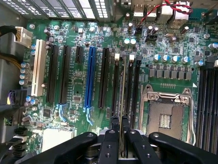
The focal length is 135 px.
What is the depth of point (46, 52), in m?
0.213
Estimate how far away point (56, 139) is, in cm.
20.1
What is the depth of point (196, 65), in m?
0.192
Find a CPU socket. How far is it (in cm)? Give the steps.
Position in the image: (166, 114)
Endpoints: (140, 111), (193, 116)
Apparent size = √((193 - 140)² + (116 - 111)²) = 53 px
Real size ≈ 7.4 cm
Depth = focal length · real size / apparent size = 135 · 7.4 / 53 = 18.8 cm
